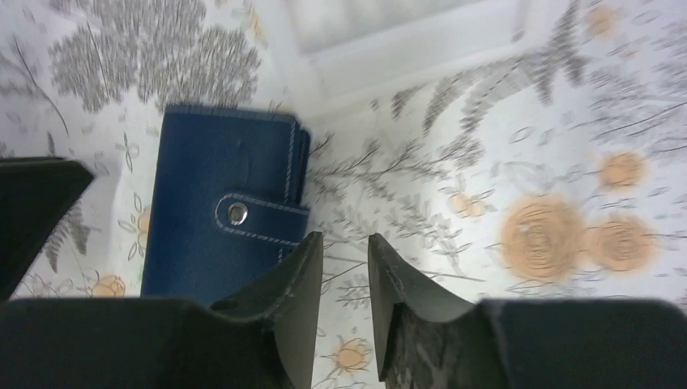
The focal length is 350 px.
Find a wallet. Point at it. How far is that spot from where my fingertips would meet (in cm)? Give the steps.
Where the fingertips would meet: pixel (344, 241), depth ~ 14.9 cm
Wallet: pixel (228, 212), depth ~ 17.0 cm
Ahead = object depth - fingertip depth = 17.0 - 14.9 = 2.1 cm
Right of the fingertips ~ -5.7 cm
Down from the fingertips ~ -1.1 cm
Total distance = sqrt(ahead**2 + right**2 + down**2) = sqrt(2.1**2 + (-5.7)**2 + (-1.1)**2) = 6.2 cm
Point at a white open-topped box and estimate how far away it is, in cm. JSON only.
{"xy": [359, 49], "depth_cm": 14.5}
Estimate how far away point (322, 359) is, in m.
0.187
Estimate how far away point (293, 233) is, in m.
0.173
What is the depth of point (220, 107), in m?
0.190
